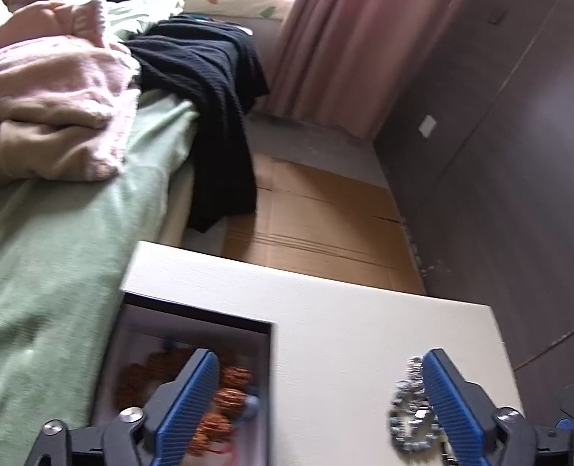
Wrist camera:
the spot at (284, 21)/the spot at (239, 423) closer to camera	spot at (239, 423)
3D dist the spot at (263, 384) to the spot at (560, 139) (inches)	34
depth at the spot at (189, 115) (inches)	19
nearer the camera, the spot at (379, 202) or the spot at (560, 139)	spot at (560, 139)
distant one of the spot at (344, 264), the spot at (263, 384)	spot at (344, 264)
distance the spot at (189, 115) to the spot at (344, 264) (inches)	26
